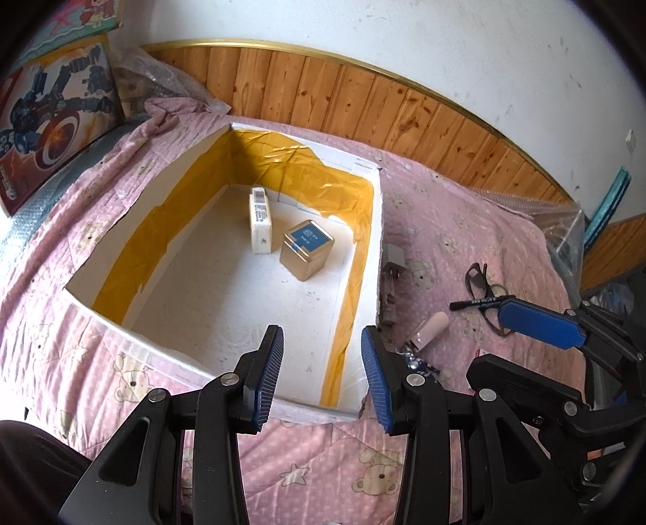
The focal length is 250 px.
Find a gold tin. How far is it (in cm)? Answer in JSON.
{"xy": [306, 248], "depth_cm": 28.3}
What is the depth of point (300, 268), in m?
0.298
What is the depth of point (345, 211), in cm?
38.0
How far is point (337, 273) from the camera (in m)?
0.337
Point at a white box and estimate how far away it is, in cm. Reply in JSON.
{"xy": [176, 278], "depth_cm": 26.8}
